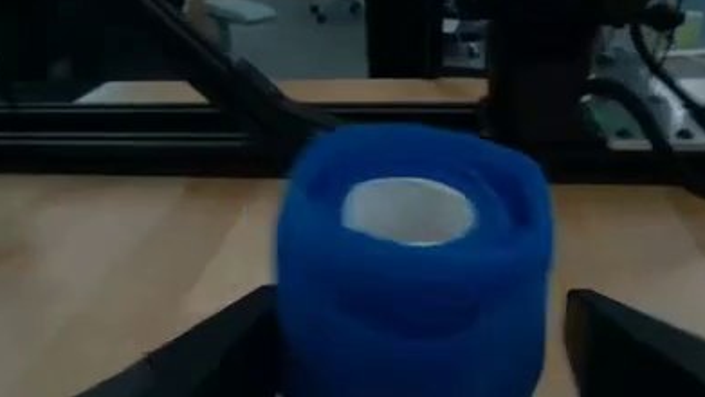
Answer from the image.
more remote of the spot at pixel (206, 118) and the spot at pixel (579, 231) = the spot at pixel (206, 118)
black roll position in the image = black roll not found
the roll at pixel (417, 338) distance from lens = 81 mm
